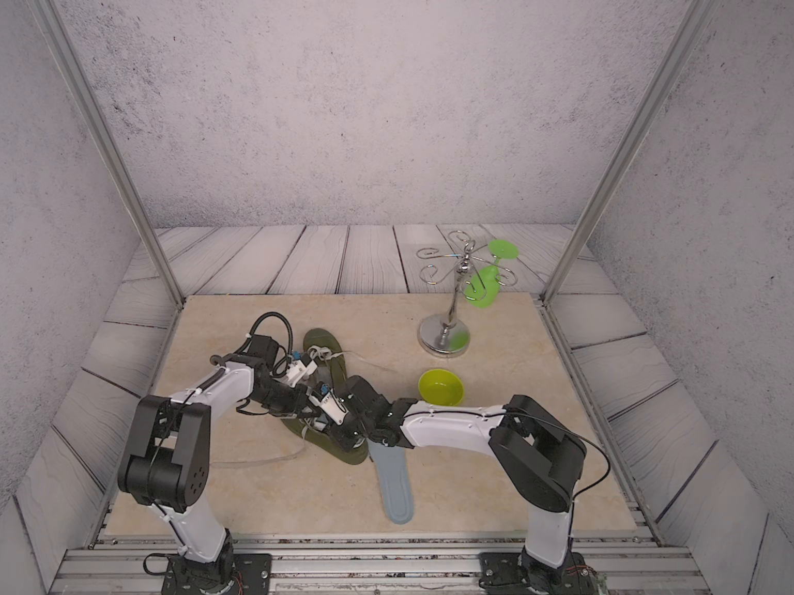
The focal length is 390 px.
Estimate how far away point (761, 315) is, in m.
0.634
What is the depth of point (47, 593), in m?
0.731
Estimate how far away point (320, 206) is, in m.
1.043
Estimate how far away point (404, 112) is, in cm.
86.5
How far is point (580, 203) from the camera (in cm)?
102.7
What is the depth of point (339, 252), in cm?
114.9
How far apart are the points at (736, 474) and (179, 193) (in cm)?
129.9
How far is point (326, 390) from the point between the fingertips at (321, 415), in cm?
10.8
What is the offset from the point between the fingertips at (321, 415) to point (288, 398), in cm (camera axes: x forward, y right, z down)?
-7.3, -6.6, -5.0
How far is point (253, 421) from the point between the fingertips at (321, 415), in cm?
19.7
